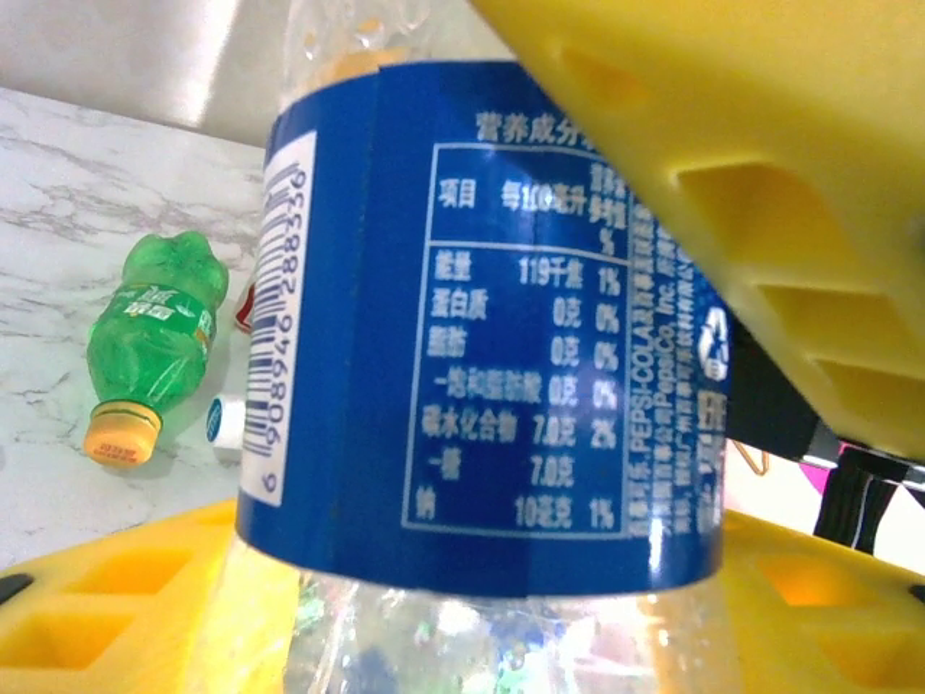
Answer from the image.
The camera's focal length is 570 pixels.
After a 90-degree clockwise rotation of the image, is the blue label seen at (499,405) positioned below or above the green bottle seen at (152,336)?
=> below
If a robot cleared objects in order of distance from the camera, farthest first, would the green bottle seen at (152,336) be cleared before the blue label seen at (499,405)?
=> yes
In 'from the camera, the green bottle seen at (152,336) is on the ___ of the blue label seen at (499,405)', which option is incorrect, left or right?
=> right
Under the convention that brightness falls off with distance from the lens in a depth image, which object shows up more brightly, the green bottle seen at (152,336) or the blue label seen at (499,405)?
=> the blue label
